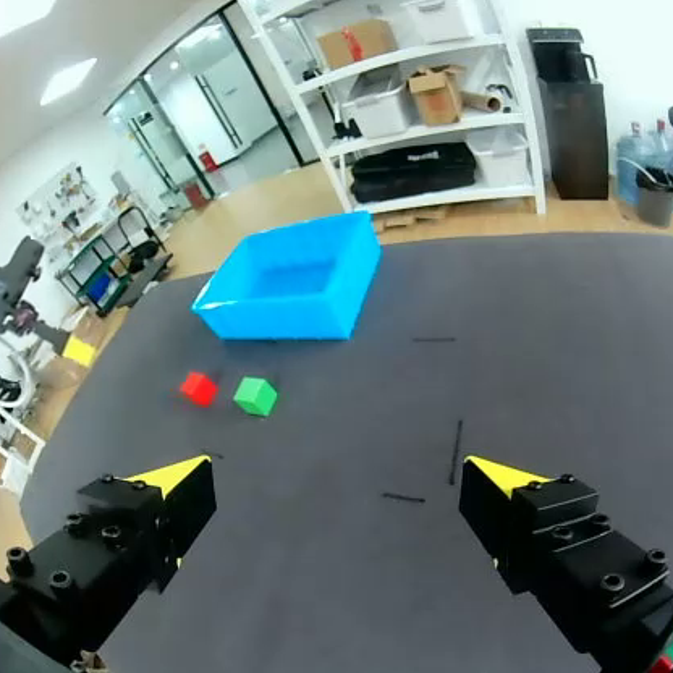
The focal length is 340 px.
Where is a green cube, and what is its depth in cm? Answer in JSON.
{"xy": [258, 397], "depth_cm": 35.0}
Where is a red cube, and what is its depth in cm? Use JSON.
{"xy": [199, 389], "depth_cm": 40.0}
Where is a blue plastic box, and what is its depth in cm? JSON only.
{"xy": [293, 282], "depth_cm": 51.3}
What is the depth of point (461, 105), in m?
1.395
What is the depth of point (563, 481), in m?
0.075
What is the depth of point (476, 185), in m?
1.617
